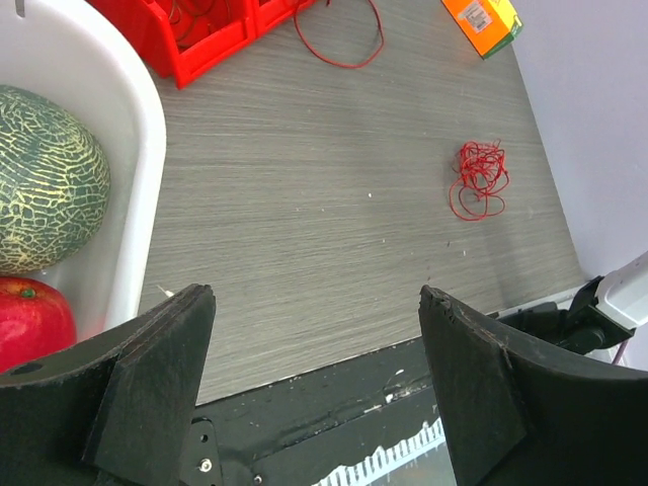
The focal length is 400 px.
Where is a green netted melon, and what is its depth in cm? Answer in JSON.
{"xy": [55, 172], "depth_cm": 22.4}
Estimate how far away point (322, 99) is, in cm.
51.0
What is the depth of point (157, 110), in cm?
23.5
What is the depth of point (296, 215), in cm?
44.6
